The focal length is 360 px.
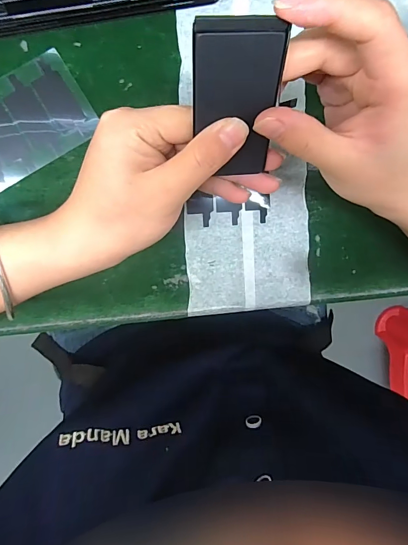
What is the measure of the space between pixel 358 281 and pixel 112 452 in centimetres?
20.7

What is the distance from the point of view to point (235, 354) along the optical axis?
0.34 meters

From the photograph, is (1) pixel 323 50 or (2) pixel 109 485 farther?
(2) pixel 109 485

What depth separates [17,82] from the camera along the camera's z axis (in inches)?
8.57

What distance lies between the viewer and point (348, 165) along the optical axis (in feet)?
0.55

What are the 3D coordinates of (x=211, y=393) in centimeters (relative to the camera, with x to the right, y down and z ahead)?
(0.6, 8.9, 29.5)

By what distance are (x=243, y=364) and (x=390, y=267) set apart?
0.15m

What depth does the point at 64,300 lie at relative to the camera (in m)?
0.26

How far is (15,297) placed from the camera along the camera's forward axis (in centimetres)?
19.7

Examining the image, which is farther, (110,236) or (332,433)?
(332,433)

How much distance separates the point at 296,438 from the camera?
259 millimetres

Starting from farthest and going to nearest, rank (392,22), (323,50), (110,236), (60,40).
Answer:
(60,40)
(110,236)
(323,50)
(392,22)

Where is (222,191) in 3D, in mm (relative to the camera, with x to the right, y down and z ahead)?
(10, -46, 197)

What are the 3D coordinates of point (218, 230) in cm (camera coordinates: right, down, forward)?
(1.0, -3.2, 25.9)

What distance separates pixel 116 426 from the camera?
249 mm

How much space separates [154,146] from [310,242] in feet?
0.50

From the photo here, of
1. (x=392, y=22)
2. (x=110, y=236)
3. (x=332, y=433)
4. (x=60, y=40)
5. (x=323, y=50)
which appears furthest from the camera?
(x=332, y=433)

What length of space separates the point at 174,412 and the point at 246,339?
0.412 feet

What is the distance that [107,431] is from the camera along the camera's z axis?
0.801 ft

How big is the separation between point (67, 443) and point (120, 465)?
3.4 cm

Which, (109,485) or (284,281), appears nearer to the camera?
(109,485)

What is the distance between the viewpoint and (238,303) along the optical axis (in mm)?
275

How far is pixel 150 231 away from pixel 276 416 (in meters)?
0.18
